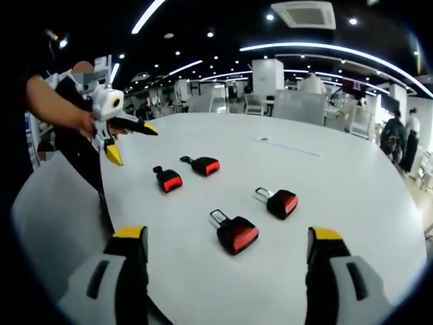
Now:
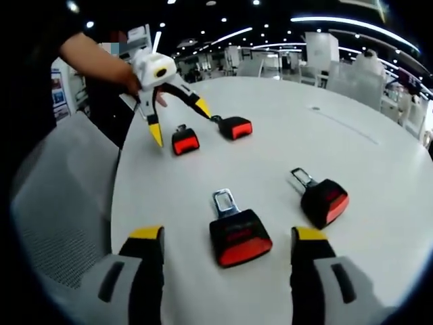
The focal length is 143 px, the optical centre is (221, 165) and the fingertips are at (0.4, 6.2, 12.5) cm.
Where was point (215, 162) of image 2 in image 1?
[199, 194]
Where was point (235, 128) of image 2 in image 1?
[208, 167]
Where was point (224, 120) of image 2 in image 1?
[196, 161]
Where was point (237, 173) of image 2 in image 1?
[219, 198]
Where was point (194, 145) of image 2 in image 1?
[178, 183]
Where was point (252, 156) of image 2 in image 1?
[224, 185]
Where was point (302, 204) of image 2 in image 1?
[267, 208]
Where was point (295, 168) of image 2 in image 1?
[257, 188]
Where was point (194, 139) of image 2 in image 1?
[178, 178]
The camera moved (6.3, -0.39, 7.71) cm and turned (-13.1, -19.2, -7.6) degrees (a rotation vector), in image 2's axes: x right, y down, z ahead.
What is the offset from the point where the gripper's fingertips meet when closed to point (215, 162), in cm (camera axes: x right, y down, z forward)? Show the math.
Match in image 1: (199, 194)
Lens distortion: small
Without the rotation = (199, 194) rotated by (13.1, 19.2, 7.6) degrees = (246, 161)
Disparity in x = 246 - 215 = 31 px
Pixels from centre = 246 - 221 = 25 px
Depth = (focal length * move right - pixels from centre * move ahead) / disparity = (143 * 6.3 - 25 * 7.71) / 31 = (900.9 - 192.75) / 31 = 708.15 / 31 = 22.8 cm
Right of the camera = (x - centre x) * depth / focal length = (215 - 221) * 22.8 / 143 = -1.0 cm
Down from the camera = (y - centre y) * depth / focal length = (162 - 165) * 22.8 / 143 = -0.5 cm
From the fingertips = (right, down, depth) - fingertips = (-1.0, -0.5, 22.8) - (0.4, 6.2, 12.5) = (-1.4, -6.7, 10.3) cm
Between the fingers? no
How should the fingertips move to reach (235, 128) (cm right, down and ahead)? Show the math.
Match in image 1: (208, 167)
Lens distortion: small
Without the rotation = (208, 167) rotated by (13.1, 19.2, 7.6) degrees = (259, 135)
Disparity in x = 259 - 235 = 24 px
Pixels from centre = 259 - 221 = 38 px
Depth = (focal length * move right - pixels from centre * move ahead) / disparity = (143 * 6.3 - 38 * 7.71) / 24 = (900.9 - 292.98) / 24 = 607.92 / 24 = 25.3 cm
Right of the camera: about 2.7 cm
Down from the camera: about -6.8 cm
From the fingertips = (right, down, depth) - fingertips = (2.7, -6.8, 25.3) - (0.4, 6.2, 12.5) = (2.3, -13.0, 12.8) cm
Between the fingers? no
